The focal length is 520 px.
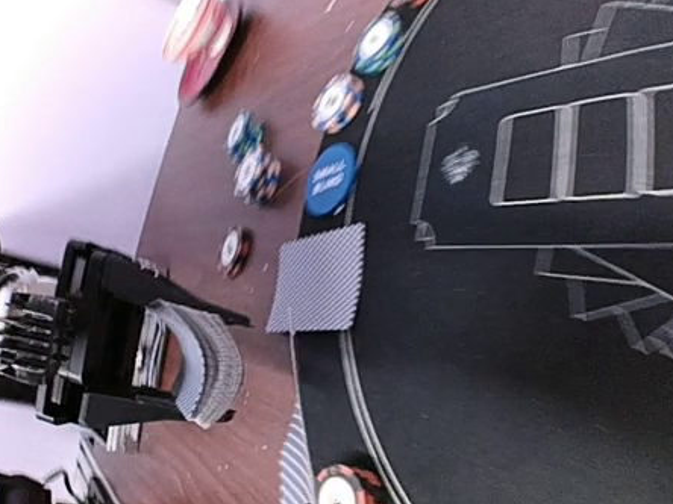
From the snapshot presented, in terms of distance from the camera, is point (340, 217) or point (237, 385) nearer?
point (237, 385)

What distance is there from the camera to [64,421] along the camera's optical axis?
23.8 cm

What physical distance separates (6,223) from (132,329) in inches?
18.66

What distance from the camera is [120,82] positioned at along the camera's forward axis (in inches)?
27.90

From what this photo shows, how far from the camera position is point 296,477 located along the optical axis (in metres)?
0.284

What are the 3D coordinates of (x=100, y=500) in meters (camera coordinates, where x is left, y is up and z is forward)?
(0.281, -0.298, 0.523)

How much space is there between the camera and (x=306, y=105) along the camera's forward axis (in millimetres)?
396

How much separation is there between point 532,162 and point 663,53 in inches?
3.04

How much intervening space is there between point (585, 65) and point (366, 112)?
0.155 m

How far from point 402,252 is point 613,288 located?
11.7 cm

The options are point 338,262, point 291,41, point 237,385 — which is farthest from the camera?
point 291,41

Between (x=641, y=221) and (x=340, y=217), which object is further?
(x=340, y=217)

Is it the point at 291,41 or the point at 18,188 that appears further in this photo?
the point at 18,188

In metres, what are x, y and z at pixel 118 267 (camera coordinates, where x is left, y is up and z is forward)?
(0.110, -0.007, 0.245)

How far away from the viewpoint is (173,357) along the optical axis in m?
0.477

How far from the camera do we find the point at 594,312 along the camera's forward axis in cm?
17.6

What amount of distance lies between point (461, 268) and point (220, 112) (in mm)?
400

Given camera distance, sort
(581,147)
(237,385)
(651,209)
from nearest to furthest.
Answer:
(651,209)
(581,147)
(237,385)

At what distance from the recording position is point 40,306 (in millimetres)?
171

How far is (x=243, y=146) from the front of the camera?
442 millimetres

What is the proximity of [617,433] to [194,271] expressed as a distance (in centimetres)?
40.2

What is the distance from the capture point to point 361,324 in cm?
27.5

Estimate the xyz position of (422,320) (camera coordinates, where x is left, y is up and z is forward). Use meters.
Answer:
(-0.041, -0.033, 0.243)
